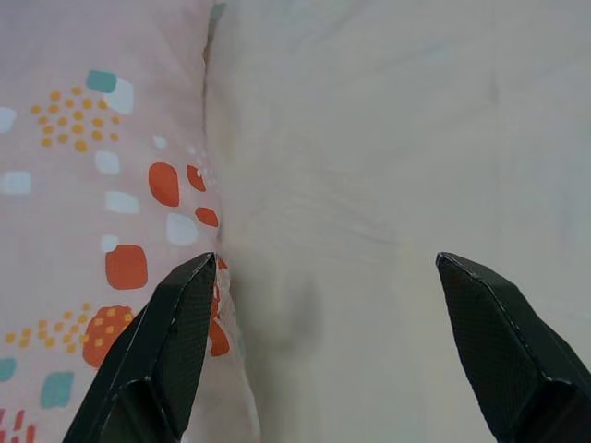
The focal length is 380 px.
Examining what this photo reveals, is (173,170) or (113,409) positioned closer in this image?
(113,409)

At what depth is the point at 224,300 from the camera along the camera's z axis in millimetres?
298

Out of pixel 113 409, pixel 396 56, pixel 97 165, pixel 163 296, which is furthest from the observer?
pixel 396 56

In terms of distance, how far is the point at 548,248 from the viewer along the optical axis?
0.342 meters

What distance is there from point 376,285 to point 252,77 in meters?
0.303

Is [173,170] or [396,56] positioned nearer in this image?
[173,170]

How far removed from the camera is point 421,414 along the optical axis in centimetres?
28.5

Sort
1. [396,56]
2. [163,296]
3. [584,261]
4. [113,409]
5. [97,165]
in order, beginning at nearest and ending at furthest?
[113,409]
[163,296]
[97,165]
[584,261]
[396,56]

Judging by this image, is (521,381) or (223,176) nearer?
(521,381)

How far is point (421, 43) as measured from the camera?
48.5 cm

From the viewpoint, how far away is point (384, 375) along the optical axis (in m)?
0.302

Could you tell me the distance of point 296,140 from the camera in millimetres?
422

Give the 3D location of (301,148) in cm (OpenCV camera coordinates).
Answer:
(0.9, -7.6, 41.7)

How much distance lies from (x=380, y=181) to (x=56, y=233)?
289 mm

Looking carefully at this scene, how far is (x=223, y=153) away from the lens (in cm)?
42.3

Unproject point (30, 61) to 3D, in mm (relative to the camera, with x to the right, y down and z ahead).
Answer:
(-197, -116, 282)

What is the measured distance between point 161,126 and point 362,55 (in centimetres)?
29.6

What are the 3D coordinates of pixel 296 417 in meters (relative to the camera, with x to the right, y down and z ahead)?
(0.003, 0.159, 0.294)

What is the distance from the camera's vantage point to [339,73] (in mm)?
468

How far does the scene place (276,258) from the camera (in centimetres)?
35.7

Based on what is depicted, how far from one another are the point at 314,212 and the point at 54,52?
0.256 metres

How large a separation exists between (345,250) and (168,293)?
28.2cm

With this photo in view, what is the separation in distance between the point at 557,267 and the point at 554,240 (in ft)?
0.088
